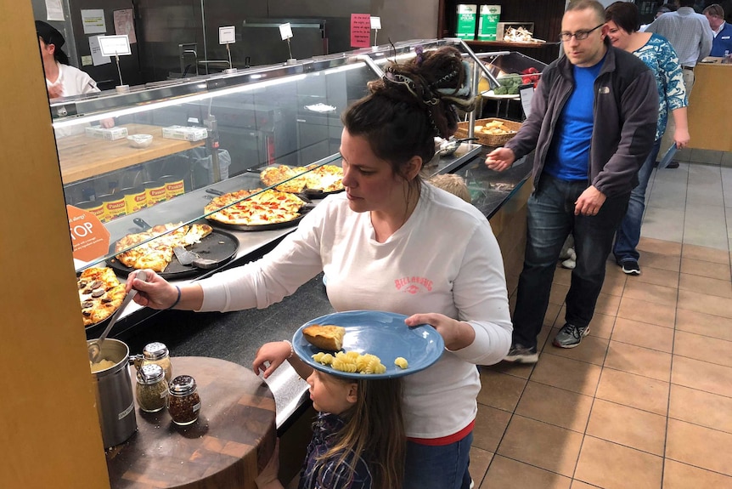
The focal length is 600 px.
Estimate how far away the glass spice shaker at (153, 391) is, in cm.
141.9
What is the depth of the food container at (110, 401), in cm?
129.6
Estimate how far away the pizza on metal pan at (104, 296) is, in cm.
195.1
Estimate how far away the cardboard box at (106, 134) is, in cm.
210.9
